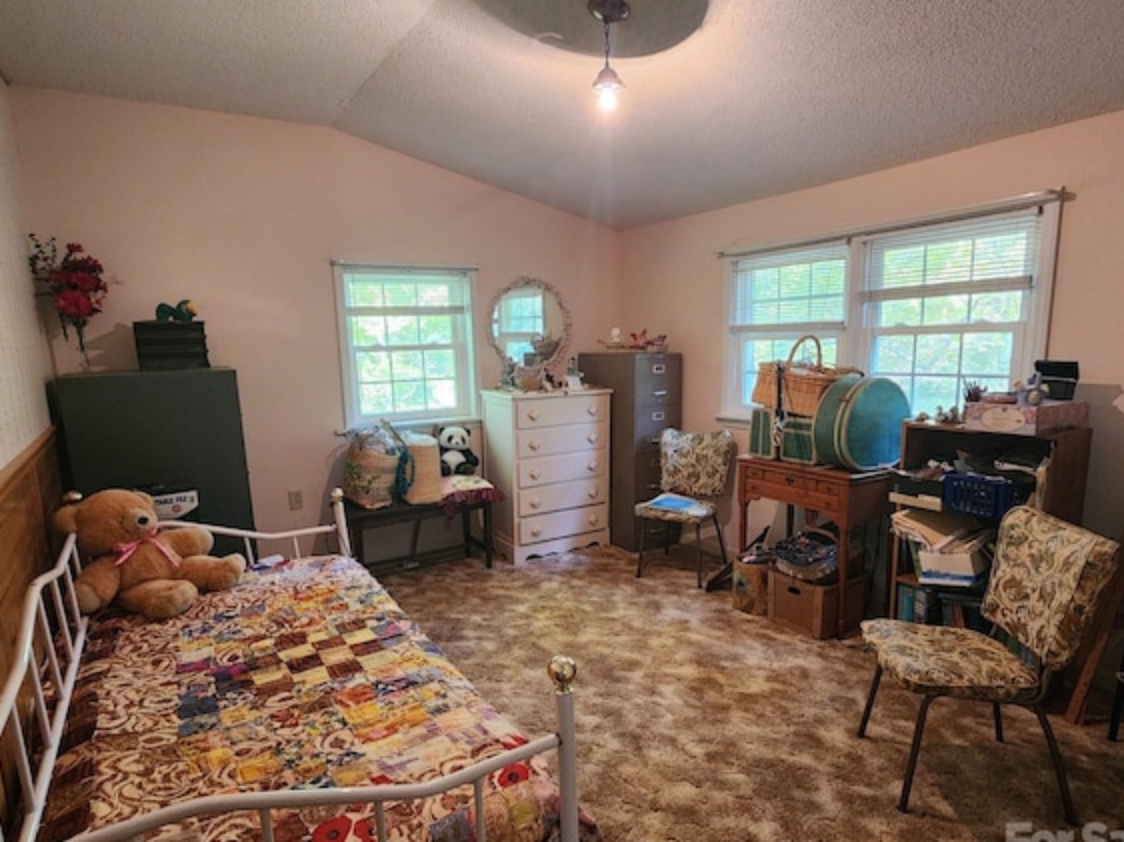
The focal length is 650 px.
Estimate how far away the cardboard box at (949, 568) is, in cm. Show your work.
Endpoints: (918, 563), (989, 567)
Physical size ≈ 28.6 cm
Size in pixels = √((989 - 918)² + (567 - 563)²) = 71 px
Distance = focal length · physical size / size in pixels = 650 · 28.6 / 71 = 261.8 cm
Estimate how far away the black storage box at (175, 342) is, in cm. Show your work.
Endpoints: (134, 346), (208, 346)
Physical size ≈ 35.6 cm
Size in pixels = 208 - 134 = 74 px
Distance = focal length · physical size / size in pixels = 650 · 35.6 / 74 = 312.7 cm
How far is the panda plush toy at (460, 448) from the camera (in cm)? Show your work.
Endpoints: (458, 425), (458, 475)
Physical size ≈ 32.6 cm
Size in pixels = 475 - 425 = 50 px
Distance = focal length · physical size / size in pixels = 650 · 32.6 / 50 = 423.8 cm
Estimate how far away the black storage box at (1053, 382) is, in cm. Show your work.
Endpoints: (1035, 374), (1079, 374)
Physical size ≈ 17.0 cm
Size in pixels = 1079 - 1035 = 44 px
Distance = focal length · physical size / size in pixels = 650 · 17.0 / 44 = 251.1 cm
